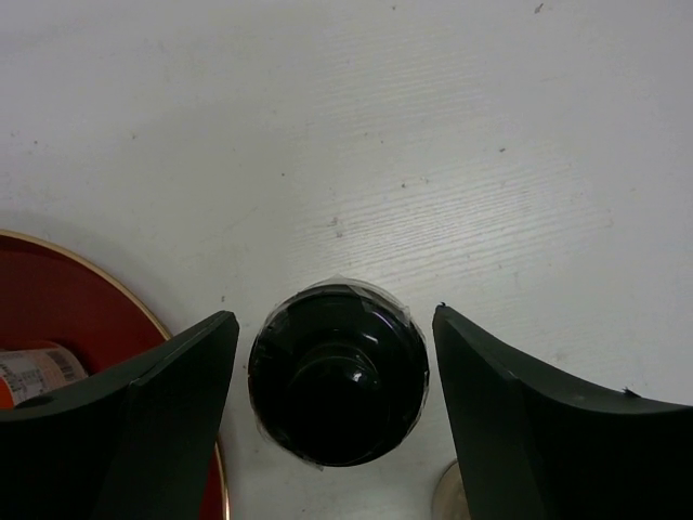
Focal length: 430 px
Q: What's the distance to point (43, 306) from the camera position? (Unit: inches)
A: 9.5 inches
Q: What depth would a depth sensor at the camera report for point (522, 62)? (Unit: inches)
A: 9.8 inches
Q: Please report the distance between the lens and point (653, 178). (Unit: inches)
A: 9.5 inches
